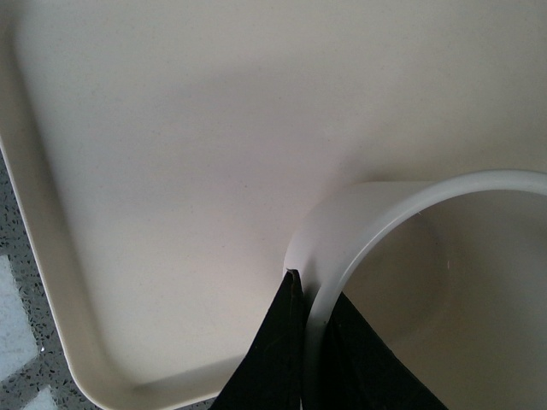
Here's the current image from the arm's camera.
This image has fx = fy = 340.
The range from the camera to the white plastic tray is 17 cm.
